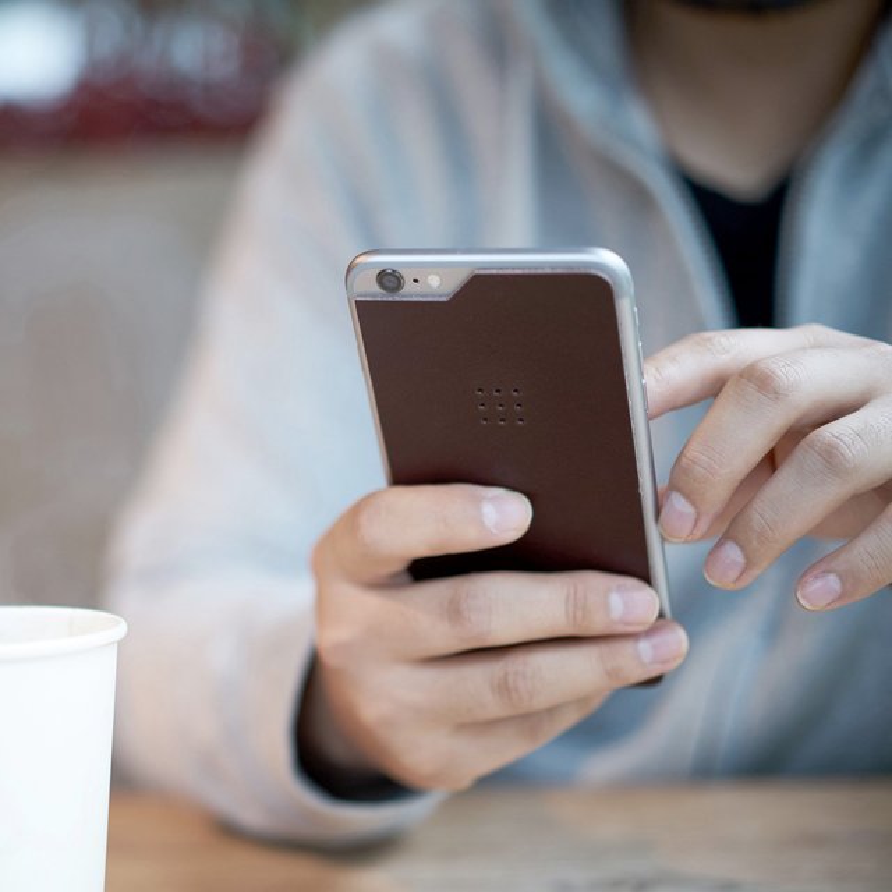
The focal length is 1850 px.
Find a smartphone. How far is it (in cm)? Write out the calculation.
Position in the image: (516, 399)
Edges: (407, 251), (666, 613)
Size in pixels = sqrt((666 - 407)^2 + (613 - 251)^2) = 445 px
Physical size ≈ 11.1 cm
Distance from the camera = focal length * physical size / size in pixels = 1850 * 11.1 / 445 = 46.1 cm
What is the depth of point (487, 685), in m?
0.515
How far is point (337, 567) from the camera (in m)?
0.517
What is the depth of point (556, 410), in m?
0.458
